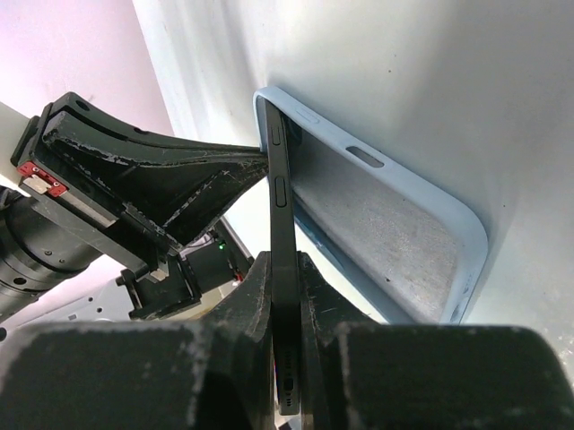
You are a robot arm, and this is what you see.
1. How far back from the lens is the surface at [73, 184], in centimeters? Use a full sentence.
The camera is separated from the surface at [73, 184] by 16.2 cm.
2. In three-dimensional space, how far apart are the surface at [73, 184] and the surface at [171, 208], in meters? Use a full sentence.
A straight line from the surface at [73, 184] to the surface at [171, 208] would be 0.058 m long.
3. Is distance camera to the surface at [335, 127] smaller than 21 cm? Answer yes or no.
Yes.
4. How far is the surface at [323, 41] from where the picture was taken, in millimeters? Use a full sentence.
In this image, the depth of the surface at [323, 41] is roughly 156 mm.
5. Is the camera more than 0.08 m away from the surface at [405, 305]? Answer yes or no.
Yes.
